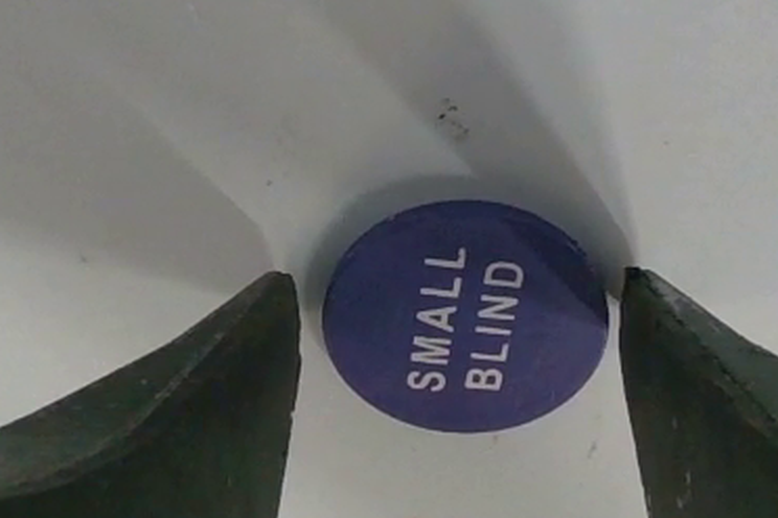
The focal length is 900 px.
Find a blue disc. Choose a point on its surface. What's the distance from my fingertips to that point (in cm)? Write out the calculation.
Where the fingertips would meet: pixel (458, 289), depth ≈ 14.9 cm
Blue disc: pixel (469, 297), depth ≈ 14.8 cm
Ahead = object depth - fingertip depth = 14.8 - 14.9 = -0.1 cm
Right of the fingertips ≈ 0.2 cm
Down from the fingertips ≈ 0.1 cm
Straight-line distance = √(ahead² + right² + down²) = √((-0.1)² + 0.2² + 0.1²) = 0.2 cm
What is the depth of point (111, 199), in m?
0.143
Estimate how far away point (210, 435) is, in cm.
9.4
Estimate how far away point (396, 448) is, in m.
0.171
